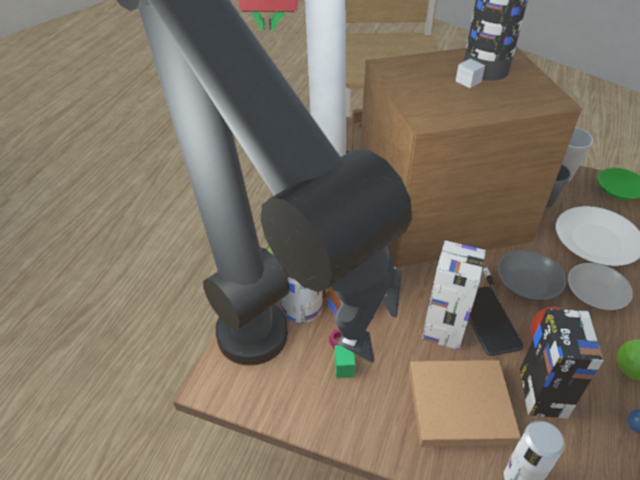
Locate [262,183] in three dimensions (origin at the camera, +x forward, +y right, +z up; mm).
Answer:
(2547, -250, 245)

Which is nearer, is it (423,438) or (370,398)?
(423,438)

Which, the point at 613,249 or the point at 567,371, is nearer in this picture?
the point at 567,371

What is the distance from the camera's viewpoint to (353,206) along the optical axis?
0.51 metres

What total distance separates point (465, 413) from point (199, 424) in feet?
3.41

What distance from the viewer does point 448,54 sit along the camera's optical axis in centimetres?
116.3

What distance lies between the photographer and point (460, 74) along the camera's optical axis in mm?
1075

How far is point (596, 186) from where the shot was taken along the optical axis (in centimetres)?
138.6

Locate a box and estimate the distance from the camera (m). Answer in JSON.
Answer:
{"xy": [462, 404], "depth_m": 0.951}

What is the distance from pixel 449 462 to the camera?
0.91 metres

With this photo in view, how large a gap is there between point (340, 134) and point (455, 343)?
43.1 centimetres

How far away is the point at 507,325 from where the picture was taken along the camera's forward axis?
108.6cm

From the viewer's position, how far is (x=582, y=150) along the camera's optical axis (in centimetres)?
131.7

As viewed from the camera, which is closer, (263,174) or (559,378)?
(263,174)

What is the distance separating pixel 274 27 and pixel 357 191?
82.0 cm

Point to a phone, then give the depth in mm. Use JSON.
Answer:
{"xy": [493, 324], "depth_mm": 1087}

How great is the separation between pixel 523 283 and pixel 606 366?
214 millimetres

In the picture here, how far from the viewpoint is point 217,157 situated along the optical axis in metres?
0.79

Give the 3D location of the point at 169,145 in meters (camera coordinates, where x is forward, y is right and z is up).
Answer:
(2.739, -0.703, 0.441)
